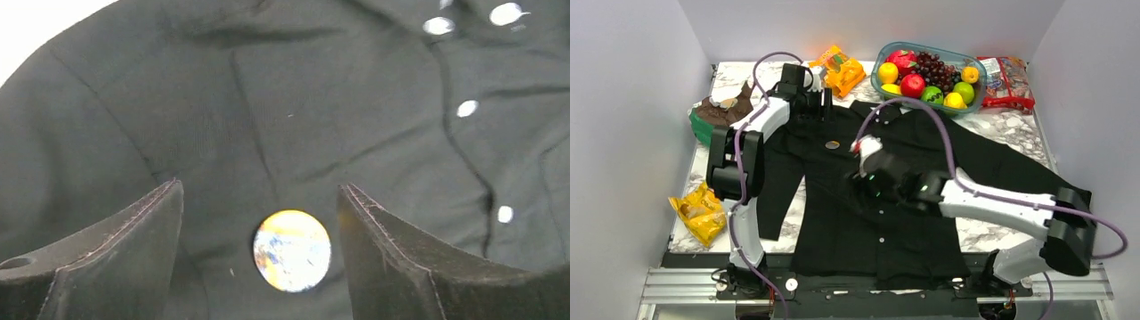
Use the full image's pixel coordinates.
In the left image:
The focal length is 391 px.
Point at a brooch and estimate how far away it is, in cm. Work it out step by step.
Pixel: (293, 250)
Opposite edges: (292, 210), (292, 292)
Size in pixels = 292 - 210 = 82 px
Real size ~ 4.9 cm
Depth = focal length * real size / size in pixels = 391 * 4.9 / 82 = 23.4 cm
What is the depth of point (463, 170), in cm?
26.3
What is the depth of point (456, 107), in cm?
25.4
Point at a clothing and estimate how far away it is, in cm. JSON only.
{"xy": [254, 77], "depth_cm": 21.1}
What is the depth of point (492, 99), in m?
0.268
